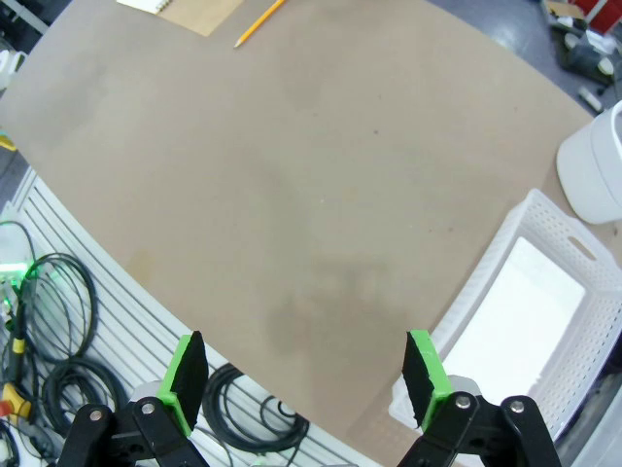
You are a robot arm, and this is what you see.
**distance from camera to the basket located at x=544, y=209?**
approx. 13.3 inches

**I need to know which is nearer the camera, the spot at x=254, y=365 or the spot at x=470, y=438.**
the spot at x=470, y=438

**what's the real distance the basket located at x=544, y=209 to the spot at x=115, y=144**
approx. 23.1 inches

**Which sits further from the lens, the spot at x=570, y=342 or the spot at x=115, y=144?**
the spot at x=115, y=144

